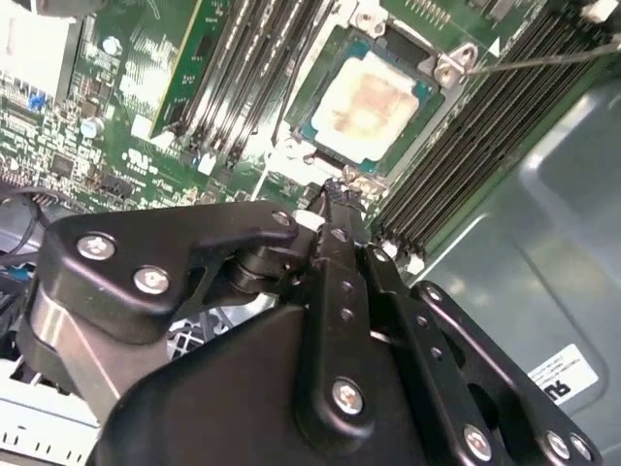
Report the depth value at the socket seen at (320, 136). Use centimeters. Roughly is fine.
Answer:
around 20cm
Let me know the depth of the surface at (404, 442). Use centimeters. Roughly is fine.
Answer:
around 7cm
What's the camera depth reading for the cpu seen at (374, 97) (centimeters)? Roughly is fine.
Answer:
around 19cm
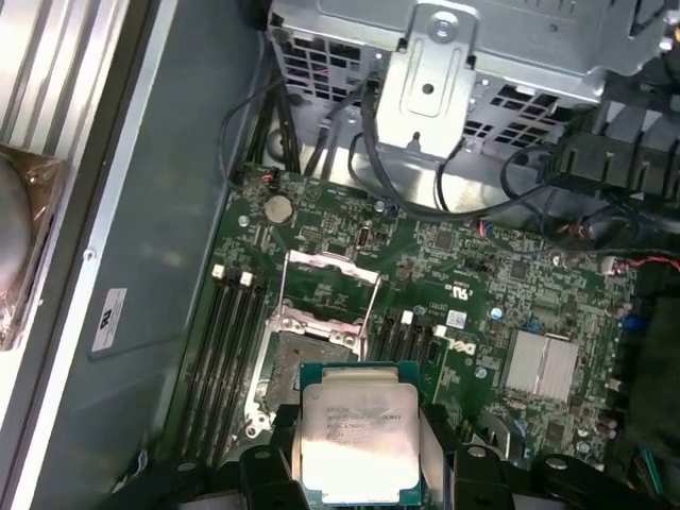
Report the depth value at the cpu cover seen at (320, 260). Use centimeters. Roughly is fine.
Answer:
around 31cm
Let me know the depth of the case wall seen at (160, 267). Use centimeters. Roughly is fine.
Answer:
around 24cm
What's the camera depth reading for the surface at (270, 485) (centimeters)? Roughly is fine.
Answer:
around 10cm
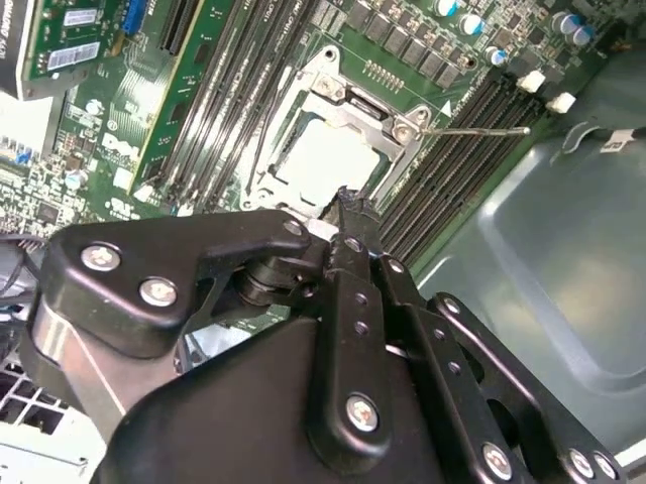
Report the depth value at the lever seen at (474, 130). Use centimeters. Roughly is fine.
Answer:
around 21cm
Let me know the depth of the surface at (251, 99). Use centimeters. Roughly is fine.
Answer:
around 20cm
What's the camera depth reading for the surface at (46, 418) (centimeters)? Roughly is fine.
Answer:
around 24cm
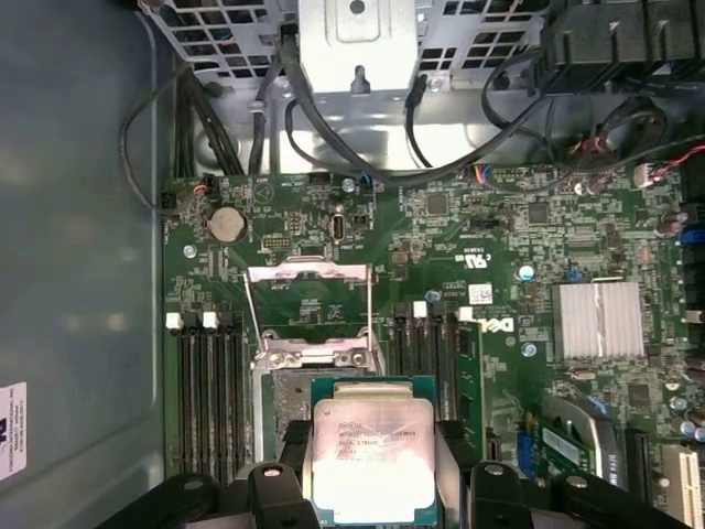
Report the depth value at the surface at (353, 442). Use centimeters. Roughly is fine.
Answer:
around 15cm
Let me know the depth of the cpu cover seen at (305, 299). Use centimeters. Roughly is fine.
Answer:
around 25cm
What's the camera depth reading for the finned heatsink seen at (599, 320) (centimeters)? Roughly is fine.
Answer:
around 24cm
